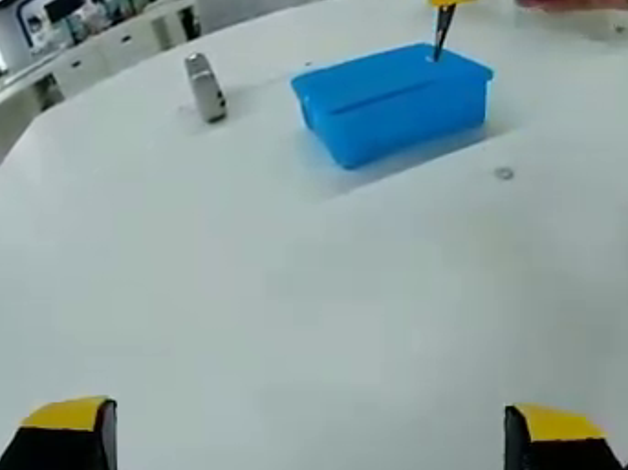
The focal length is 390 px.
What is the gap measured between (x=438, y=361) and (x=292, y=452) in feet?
0.293

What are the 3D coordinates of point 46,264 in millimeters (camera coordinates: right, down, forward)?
(-279, 34, 334)

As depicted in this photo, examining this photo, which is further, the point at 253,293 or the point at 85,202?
the point at 85,202

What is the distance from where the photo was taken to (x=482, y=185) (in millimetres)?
279

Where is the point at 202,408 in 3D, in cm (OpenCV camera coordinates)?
(-6.3, 10.0, 19.8)

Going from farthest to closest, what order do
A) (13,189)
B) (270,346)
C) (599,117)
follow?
(13,189) → (599,117) → (270,346)

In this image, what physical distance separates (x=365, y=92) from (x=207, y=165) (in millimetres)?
188

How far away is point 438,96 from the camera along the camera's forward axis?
307 millimetres

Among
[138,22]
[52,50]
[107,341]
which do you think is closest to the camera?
[107,341]

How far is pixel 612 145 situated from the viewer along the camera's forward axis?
0.907 feet

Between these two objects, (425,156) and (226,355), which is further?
(425,156)

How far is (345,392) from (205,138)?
0.350m

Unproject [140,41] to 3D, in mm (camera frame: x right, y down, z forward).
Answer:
(-1119, -1230, 2070)

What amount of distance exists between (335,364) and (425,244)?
10.1cm

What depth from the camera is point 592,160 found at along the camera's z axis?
0.882 ft

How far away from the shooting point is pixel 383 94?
408mm

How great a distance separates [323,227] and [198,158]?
0.657 feet

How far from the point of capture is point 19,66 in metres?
3.995

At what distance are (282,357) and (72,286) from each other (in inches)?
8.67

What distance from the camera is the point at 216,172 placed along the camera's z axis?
0.376 metres

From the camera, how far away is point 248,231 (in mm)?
300

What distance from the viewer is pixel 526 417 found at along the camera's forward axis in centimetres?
8.8

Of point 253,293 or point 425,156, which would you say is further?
point 425,156
